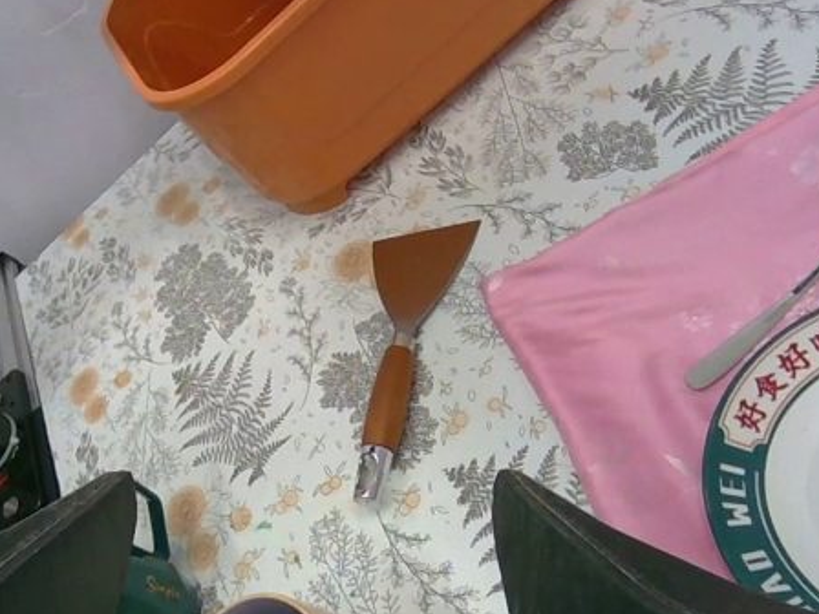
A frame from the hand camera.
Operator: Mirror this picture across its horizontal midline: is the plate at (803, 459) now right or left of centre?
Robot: right
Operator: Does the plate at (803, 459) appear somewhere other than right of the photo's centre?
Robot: no
